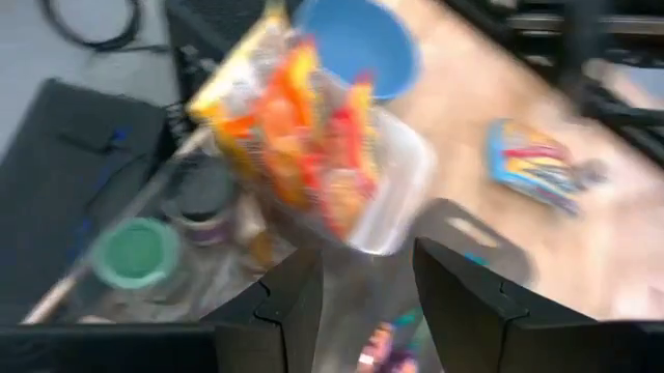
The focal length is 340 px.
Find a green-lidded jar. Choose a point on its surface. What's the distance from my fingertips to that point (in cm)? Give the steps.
Where the fingertips would meet: at (365, 248), depth ≈ 11.0 cm
Green-lidded jar: at (135, 251), depth ≈ 20.5 cm
Ahead = object depth − fingertip depth = 20.5 − 11.0 = 9.5 cm
Right of the fingertips ≈ -13.2 cm
Down from the fingertips ≈ 1.9 cm
Total distance = √(ahead² + right² + down²) = √(9.5² + (-13.2)² + 1.9²) = 16.4 cm
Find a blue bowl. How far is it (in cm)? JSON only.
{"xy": [362, 41], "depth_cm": 43.3}
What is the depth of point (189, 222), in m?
0.241
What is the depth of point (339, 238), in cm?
30.4
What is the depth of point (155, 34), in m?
1.277
